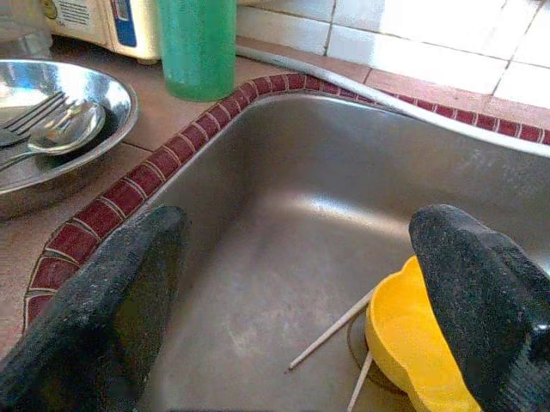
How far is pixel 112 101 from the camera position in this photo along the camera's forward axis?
0.235m

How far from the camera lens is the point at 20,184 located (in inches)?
5.77

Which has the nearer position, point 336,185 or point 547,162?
point 547,162

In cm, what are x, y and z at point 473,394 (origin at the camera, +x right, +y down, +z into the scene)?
(4.1, 4.0, 7.1)

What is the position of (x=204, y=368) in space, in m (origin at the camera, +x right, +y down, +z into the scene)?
(-0.058, 0.134, 0.276)

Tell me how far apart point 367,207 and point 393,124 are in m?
0.098

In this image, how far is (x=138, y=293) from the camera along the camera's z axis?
0.066 m

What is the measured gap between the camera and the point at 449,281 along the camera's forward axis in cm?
8.0

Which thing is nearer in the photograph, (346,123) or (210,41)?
(210,41)

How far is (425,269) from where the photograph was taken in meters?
0.092

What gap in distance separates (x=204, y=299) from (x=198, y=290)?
0.033ft

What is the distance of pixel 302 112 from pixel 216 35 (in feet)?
0.403

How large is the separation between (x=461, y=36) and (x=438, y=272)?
35.7 cm

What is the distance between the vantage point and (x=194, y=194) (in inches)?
10.11

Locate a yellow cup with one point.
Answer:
(408,347)

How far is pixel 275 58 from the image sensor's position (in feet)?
1.171

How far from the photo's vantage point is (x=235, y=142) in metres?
0.306

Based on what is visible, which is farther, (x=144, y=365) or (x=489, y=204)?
(x=489, y=204)
